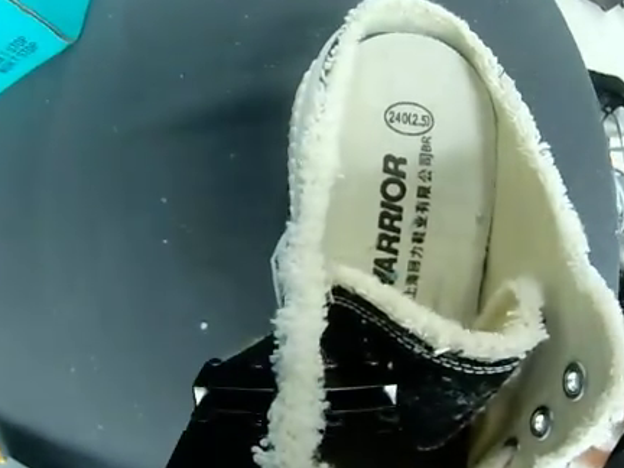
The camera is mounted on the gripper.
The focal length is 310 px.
- Tell me which of the spot at 153,426 and the cream insole near 422,189 sits nearer to the lens. Answer in a sentence.
- Comparing the spot at 153,426 with the cream insole near 422,189, the nearer to the camera is the cream insole near 422,189.
- What distance is the spot at 133,161 from the camera at? Measure in m. A rough figure will do. Answer in a sentence.
- In this image, the depth of the spot at 133,161 is roughly 0.13 m.
- Tell me the distance between the camera and the spot at 272,220. Measure in m. A rough figure will do. Answer in a sentence.
- From the lens, the spot at 272,220 is about 0.14 m away.
- How far back from the lens is the spot at 106,278? Measure in m. A rough figure will do. Tell me briefly.
- The spot at 106,278 sits 0.14 m from the camera.
